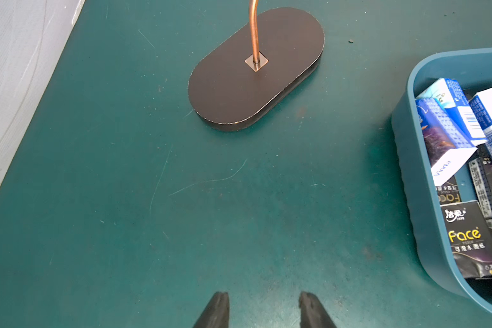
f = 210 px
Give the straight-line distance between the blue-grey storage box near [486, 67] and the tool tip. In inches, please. It's 13.0 inches.
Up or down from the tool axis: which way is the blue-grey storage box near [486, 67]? Move the gripper up.
